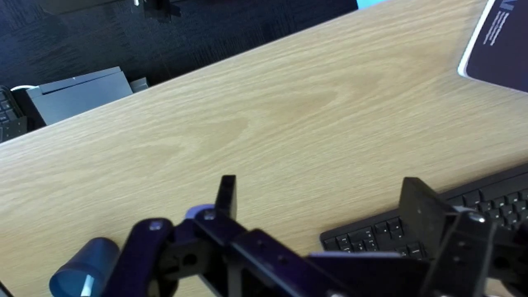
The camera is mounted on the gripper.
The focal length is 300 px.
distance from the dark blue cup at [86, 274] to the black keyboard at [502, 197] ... 62.4 cm
